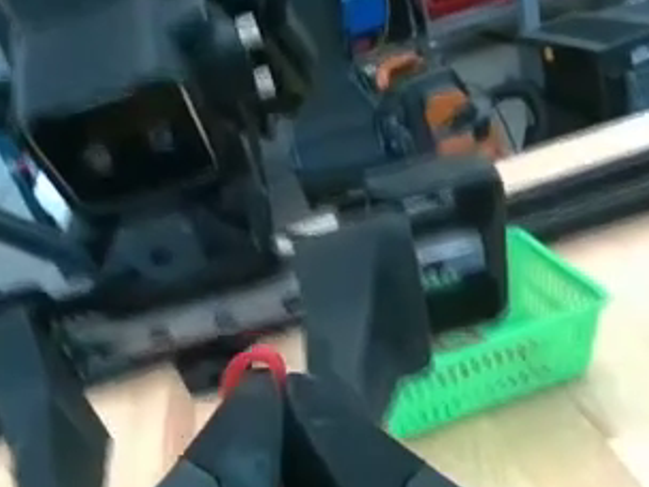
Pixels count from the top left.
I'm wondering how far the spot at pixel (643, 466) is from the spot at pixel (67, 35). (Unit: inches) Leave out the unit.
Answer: 13.7
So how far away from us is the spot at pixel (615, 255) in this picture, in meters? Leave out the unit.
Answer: 0.550
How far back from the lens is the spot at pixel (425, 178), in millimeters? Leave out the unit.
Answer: 183
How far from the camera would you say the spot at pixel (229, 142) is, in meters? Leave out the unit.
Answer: 0.189
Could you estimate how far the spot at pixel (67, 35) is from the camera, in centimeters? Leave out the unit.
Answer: 16.9
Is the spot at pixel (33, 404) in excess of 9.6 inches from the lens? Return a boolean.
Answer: False
